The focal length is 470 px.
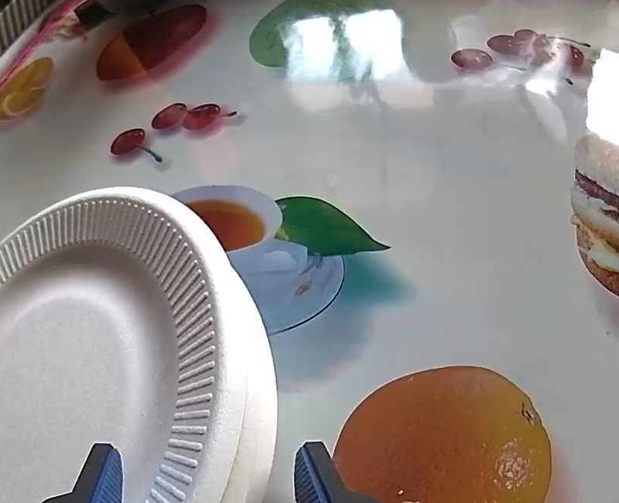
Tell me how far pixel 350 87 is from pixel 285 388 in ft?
0.450

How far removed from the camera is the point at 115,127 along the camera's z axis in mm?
238

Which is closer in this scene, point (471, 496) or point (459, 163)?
point (471, 496)

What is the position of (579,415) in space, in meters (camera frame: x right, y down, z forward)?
(0.082, 0.042, 0.117)

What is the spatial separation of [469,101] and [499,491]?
14.8cm

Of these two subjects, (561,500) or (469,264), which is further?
(469,264)

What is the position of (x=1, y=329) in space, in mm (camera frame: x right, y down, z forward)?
(-128, 30, 166)

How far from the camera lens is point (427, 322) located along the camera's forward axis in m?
0.143

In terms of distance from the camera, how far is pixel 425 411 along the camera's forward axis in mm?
129

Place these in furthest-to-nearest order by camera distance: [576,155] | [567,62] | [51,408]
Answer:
[567,62], [576,155], [51,408]

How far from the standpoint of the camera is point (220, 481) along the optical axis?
0.096 meters

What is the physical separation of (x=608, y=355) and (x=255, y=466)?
112 mm

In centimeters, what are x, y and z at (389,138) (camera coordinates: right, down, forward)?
(3.3, -4.6, 18.6)

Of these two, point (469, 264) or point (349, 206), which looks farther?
point (349, 206)

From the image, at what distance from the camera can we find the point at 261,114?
0.690 feet

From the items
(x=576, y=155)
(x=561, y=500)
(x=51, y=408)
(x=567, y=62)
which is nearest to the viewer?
(x=561, y=500)

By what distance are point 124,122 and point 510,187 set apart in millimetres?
194

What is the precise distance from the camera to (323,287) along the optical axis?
0.518ft

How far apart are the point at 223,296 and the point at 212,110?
0.427 ft

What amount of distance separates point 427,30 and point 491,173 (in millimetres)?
99

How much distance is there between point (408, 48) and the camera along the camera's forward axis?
214 millimetres

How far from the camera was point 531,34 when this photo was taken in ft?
0.673

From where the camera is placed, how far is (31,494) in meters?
0.123
